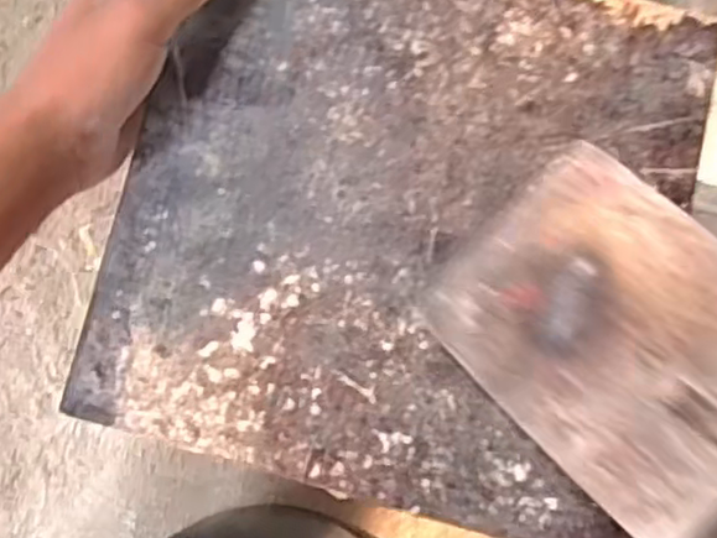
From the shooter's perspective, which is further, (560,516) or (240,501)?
(240,501)

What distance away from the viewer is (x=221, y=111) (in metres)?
0.359

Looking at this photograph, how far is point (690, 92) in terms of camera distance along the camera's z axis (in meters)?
0.389

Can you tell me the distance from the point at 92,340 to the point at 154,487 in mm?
196

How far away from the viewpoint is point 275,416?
1.147ft

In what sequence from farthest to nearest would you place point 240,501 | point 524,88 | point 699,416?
point 240,501 → point 524,88 → point 699,416

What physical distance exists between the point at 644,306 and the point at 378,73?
0.148 m

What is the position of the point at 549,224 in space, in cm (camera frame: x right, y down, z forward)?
(7.9, -1.9, 36.2)

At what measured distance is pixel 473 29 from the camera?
37.9 cm

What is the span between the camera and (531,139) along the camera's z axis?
1.242ft

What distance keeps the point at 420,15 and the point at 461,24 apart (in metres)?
0.019

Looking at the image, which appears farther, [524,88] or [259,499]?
[259,499]

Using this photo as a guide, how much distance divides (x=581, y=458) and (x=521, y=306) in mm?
64

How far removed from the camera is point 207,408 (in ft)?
1.132

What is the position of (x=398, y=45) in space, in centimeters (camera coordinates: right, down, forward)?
(1.7, -10.0, 37.3)

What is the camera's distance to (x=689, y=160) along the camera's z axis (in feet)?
1.268

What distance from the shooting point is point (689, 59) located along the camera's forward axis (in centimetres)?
39.0

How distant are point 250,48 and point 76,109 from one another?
8.6 cm

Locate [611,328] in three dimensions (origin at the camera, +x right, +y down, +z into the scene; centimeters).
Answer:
(10.1, 2.4, 35.4)

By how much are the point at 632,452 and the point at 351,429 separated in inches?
4.32

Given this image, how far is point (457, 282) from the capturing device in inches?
14.27

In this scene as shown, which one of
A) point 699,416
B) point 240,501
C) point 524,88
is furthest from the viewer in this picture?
point 240,501

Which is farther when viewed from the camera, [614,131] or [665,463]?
[614,131]
